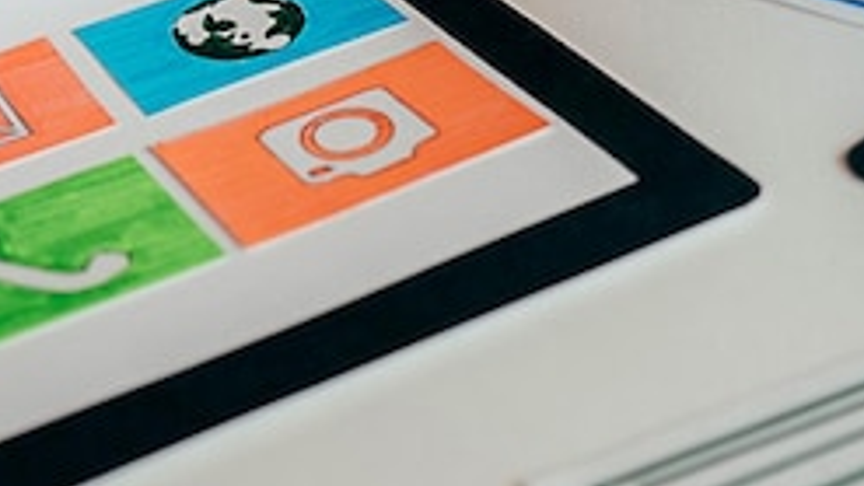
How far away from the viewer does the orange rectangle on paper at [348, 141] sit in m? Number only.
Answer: 0.57
